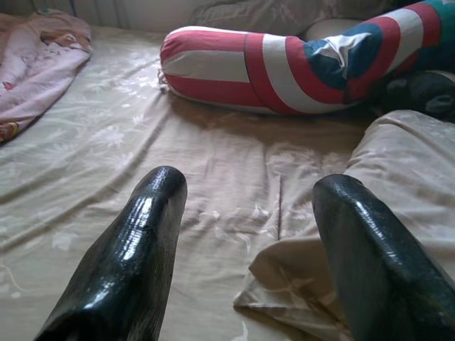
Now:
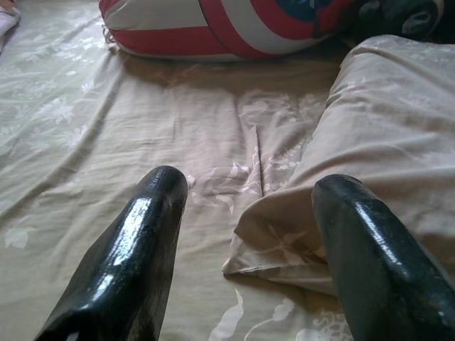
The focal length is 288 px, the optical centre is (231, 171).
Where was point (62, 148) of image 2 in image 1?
[110, 170]
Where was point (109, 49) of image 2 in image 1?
[160, 89]
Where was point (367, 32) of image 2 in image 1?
[393, 105]
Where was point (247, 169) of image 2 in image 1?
[267, 213]
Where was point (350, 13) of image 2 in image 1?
[378, 87]
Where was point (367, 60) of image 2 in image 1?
[390, 131]
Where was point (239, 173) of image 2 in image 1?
[259, 216]
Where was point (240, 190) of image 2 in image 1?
[259, 231]
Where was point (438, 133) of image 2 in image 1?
[446, 208]
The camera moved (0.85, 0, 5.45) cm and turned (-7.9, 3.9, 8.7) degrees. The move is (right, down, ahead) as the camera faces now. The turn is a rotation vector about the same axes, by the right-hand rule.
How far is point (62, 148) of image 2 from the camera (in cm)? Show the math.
In image 1: (110, 170)
Lens distortion: small
Corrected for the turn = (110, 170) rotated by (7.9, -3.9, -8.7) degrees = (84, 150)
Shift in x = 84 - 62 = 22 px
Pixels from centre = 84 - 231 = -147 px
Depth = (focal length · move right - pixels from centre · move ahead) / shift = (288 · 0.85 - (-147) · 5.45) / 22 = (244.8 - (-801.15)) / 22 = 1045.95 / 22 = 47.5 cm
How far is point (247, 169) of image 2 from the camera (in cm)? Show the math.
In image 1: (267, 213)
Lens distortion: small
Corrected for the turn = (267, 213) rotated by (7.9, -3.9, -8.7) degrees = (250, 169)
Shift in x = 250 - 247 = 3 px, too small to triangulate
Estimated depth ≈ 46.2 cm
